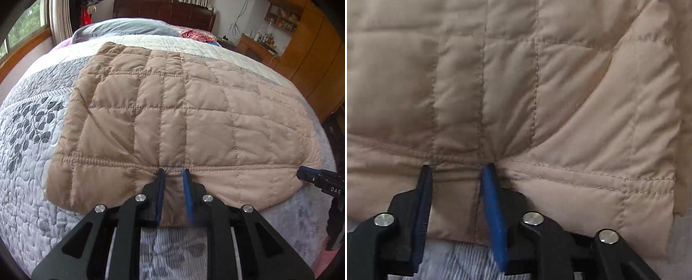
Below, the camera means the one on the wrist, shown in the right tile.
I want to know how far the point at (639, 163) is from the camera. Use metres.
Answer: 0.108 m
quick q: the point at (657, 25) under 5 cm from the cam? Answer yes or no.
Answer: no
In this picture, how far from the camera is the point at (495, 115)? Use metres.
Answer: 0.126 m
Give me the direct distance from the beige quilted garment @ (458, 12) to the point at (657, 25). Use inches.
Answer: 4.6 in
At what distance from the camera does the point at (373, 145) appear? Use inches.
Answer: 5.1 in
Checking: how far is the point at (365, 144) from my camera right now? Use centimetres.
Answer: 12.9 cm
